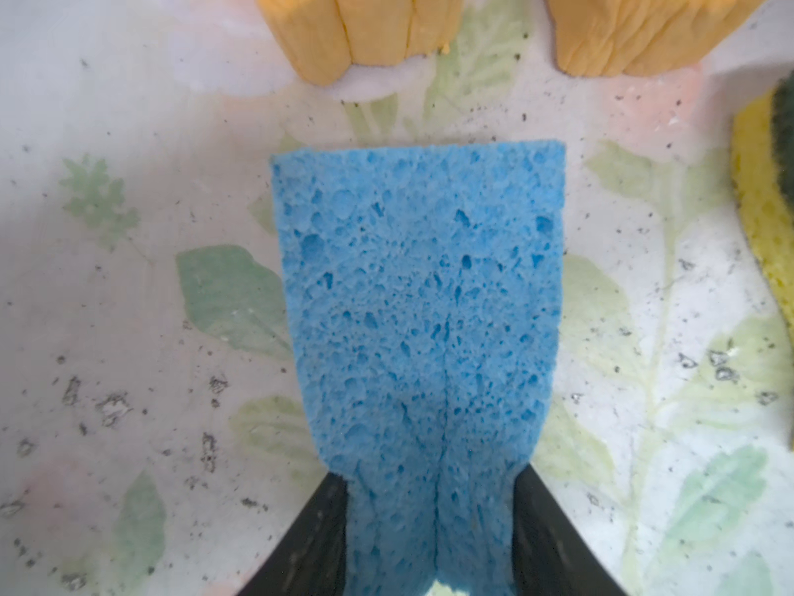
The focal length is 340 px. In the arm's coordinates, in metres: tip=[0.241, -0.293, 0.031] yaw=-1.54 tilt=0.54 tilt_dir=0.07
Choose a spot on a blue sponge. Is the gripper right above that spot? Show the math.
Blue sponge: at (420, 310)
Spot straight below the gripper: (429, 481)
Offset right in the image: about -0.003 m
Offset up in the image: about 0.045 m
Image right, in the arm's axes = (cos(yaw), sin(yaw)) = (cos(-1.54), sin(-1.54)) = (0.031, -1.000)
Image up, in the arm's axes = (-sin(yaw), cos(yaw)) = (1.000, 0.031)
Move = offset right * image right + offset up * image up = -0.003 * (0.031, -1.000) + 0.045 * (1.000, 0.031) = (0.045, 0.004) m
New position = tip + move = (0.241, -0.293) + (0.045, 0.004) = (0.286, -0.289) m
Distance to move = sqrt(0.045^2 + 0.004^2) = 0.045 m
Lined up (within 0.02 m)? 0.045 >= 0.02, so no
